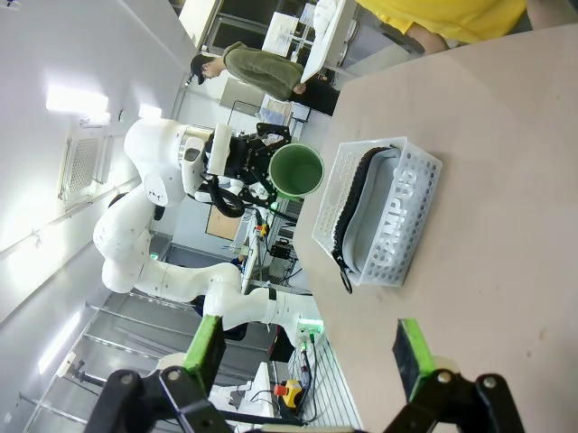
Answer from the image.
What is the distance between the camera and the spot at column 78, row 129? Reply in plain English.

The camera is 2.19m from the spot at column 78, row 129.

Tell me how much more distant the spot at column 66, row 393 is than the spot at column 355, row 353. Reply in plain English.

About 1.35m.

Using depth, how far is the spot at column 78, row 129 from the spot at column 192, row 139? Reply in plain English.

2.36m

